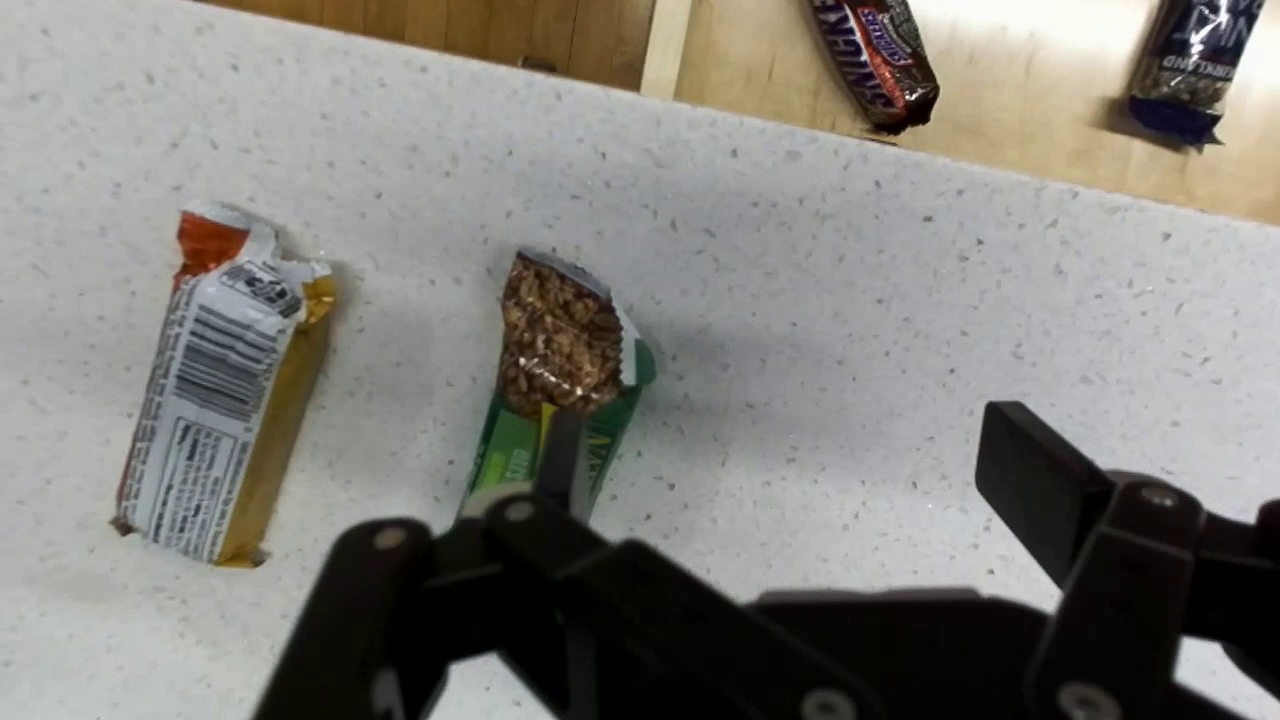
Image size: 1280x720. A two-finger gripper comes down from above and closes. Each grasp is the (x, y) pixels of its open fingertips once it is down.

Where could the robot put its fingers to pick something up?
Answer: [[148, 359], [328, 438]]

